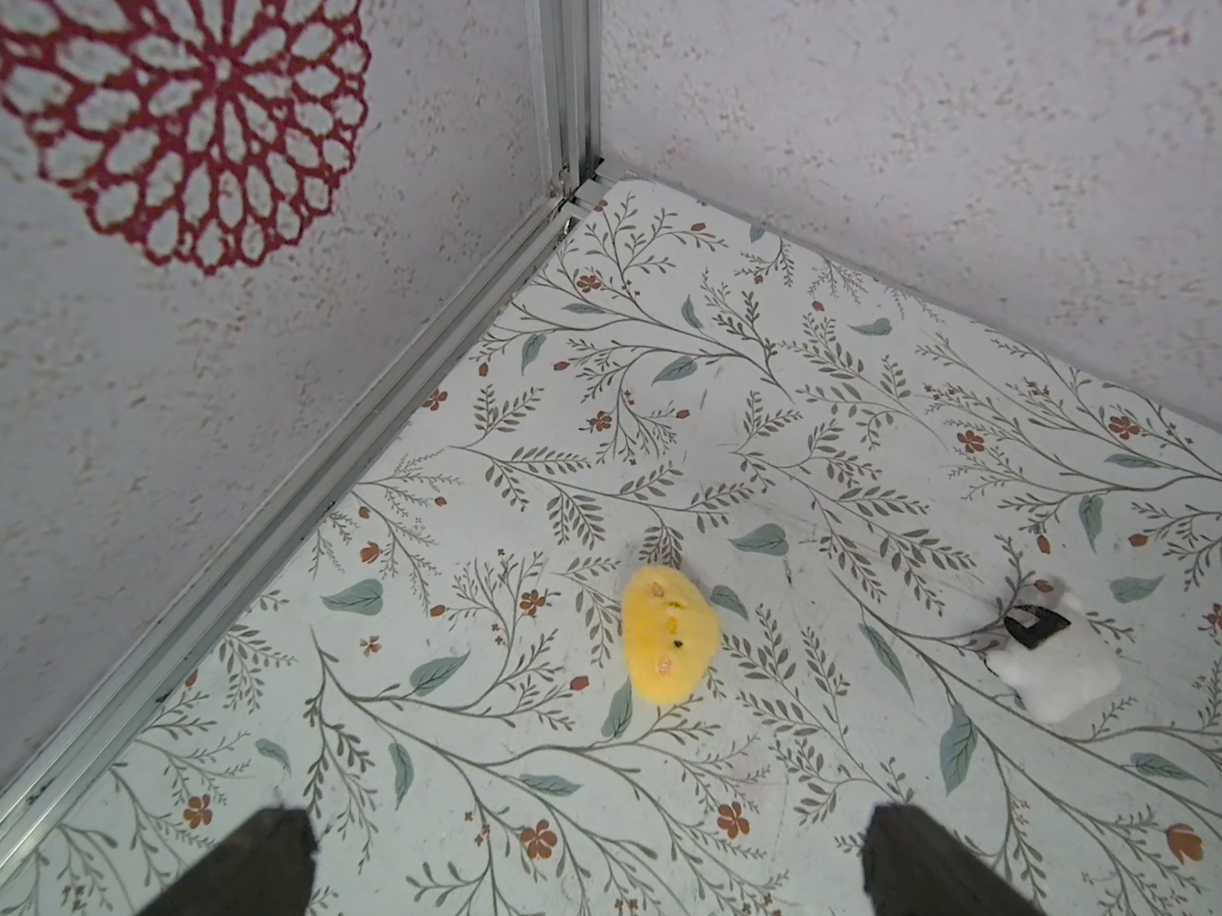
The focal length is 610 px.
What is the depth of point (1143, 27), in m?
0.30
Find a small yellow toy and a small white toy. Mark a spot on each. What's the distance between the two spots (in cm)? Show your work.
Small yellow toy: pixel (667, 616), depth ~ 29.6 cm
Small white toy: pixel (1059, 666), depth ~ 28.6 cm
Offset across the image ~ 18.3 cm
Depth offset = 29.6 - 28.6 = 1.0 cm
Distance = sqrt(offset across the image**2 + depth offset**2) = sqrt(18.3**2 + 1.0**2) = 18.3 cm
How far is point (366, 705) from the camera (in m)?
0.31
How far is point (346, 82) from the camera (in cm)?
33.2
